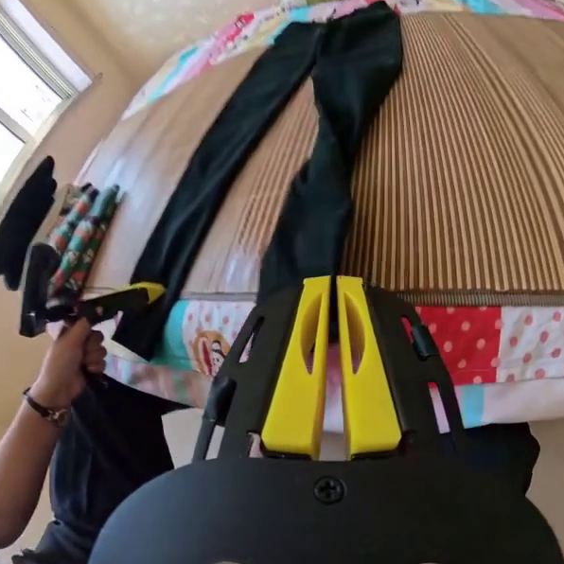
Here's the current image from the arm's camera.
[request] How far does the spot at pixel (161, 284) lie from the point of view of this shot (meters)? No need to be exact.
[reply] 0.43m
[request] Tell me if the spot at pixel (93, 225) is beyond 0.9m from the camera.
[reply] No
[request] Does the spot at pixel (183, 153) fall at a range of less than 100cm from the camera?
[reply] Yes
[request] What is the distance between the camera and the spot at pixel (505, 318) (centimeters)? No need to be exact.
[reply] 19cm
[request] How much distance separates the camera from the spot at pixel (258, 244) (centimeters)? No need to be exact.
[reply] 37cm
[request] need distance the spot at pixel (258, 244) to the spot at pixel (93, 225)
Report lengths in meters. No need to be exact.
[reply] 0.55m
